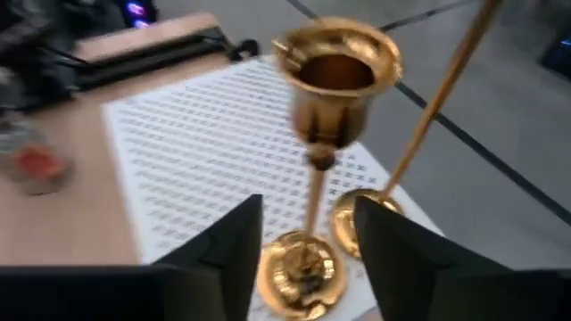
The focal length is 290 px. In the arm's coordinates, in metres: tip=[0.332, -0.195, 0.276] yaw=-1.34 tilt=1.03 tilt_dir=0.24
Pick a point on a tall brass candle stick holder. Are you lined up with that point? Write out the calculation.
Tall brass candle stick holder: pixel (342, 210)
Spot straight below the gripper: (300, 294)
Gap right in the picture: about 0.036 m
Gap up in the picture: about 0.067 m
Picture right, in the arm's axes = (cos(yaw), sin(yaw)) = (cos(-1.34), sin(-1.34)) = (0.229, -0.973)
Picture up, in the arm's axes = (-sin(yaw), cos(yaw)) = (0.973, 0.229)
Move = gap right * picture right + gap up * picture up = 0.036 * (0.229, -0.973) + 0.067 * (0.973, 0.229) = (0.073, -0.020) m
Goal = tip + move = (0.332, -0.195) + (0.073, -0.020) = (0.405, -0.215) m
Length of the move = sqrt(0.073^2 + (-0.020)^2) = 0.076 m
Lined up (within 0.02 m)? 0.076 >= 0.02, so no
